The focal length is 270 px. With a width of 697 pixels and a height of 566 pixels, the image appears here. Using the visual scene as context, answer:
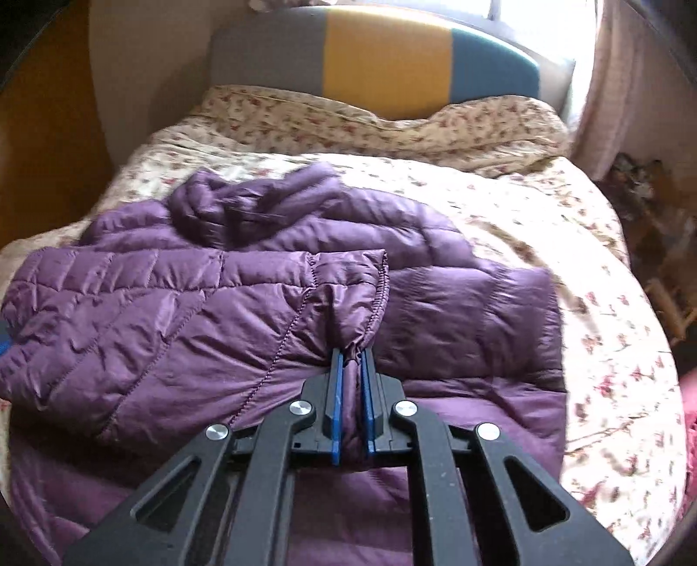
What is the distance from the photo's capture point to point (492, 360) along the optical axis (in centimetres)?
15.2

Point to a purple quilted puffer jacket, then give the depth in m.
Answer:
[174, 313], 0.136 m

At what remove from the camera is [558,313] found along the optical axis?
169mm

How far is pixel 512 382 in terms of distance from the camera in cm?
14.7

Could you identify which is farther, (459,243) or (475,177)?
(475,177)

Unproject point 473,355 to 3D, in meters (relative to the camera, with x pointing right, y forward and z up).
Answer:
(0.077, 0.151, -0.040)

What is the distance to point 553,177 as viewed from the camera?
59.4 centimetres

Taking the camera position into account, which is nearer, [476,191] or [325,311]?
[325,311]

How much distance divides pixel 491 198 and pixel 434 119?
38.3 centimetres

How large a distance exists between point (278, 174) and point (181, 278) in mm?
309

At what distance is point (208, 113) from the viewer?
24.05 inches

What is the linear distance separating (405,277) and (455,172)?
17.64 inches

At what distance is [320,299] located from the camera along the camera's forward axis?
14.4 cm

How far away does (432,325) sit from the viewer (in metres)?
0.154

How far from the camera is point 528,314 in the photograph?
16.2 centimetres

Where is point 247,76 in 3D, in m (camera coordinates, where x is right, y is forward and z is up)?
(-0.311, 0.580, 0.653)

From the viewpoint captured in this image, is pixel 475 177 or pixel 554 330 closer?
pixel 554 330

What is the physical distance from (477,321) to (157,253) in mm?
235
